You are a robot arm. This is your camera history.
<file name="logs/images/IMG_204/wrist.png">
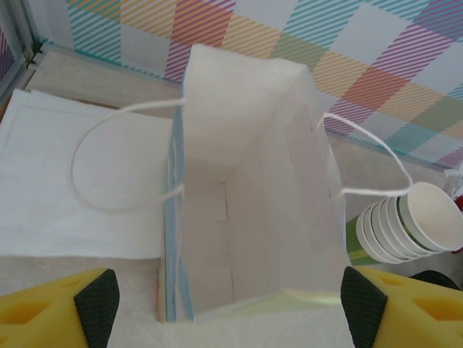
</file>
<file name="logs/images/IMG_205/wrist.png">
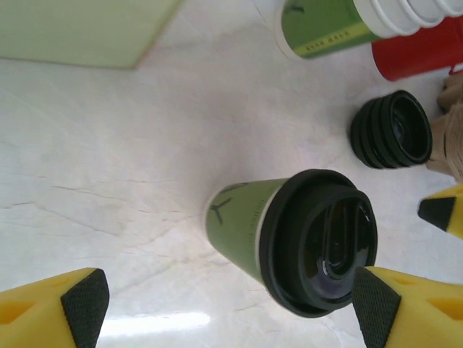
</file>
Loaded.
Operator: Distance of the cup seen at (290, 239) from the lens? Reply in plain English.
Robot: That's 15.0 cm.
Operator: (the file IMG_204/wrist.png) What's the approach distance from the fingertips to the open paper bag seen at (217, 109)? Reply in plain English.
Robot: Something like 24.3 cm.
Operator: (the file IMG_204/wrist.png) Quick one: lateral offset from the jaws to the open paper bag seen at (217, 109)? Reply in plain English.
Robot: Probably 1.0 cm to the left.
